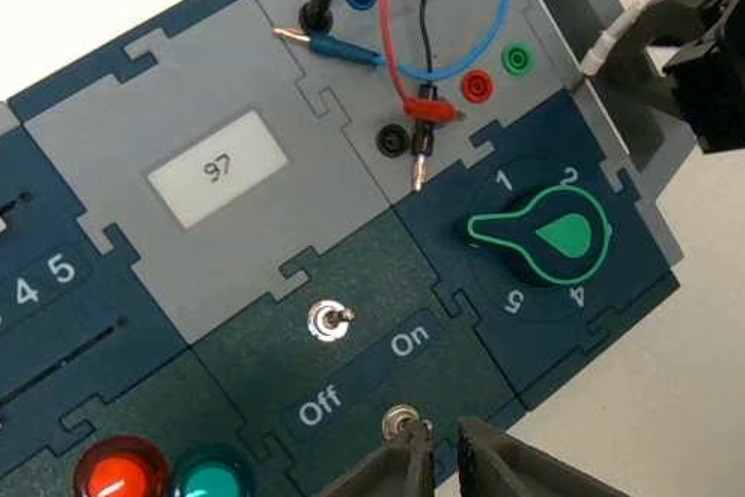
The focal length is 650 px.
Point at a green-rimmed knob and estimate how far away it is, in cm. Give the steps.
Pixel: (551, 235)
Edge pixels: (527, 200), (559, 284)
Apparent span = sqrt((559 - 527)^2 + (284 - 200)^2) = 90 px
Actual span ≈ 3.8 cm
Depth = focal length * actual span / apparent span = 650 * 3.8 / 90 = 27.4 cm
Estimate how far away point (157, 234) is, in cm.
25.1
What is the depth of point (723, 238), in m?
0.42
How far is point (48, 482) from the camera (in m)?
0.24
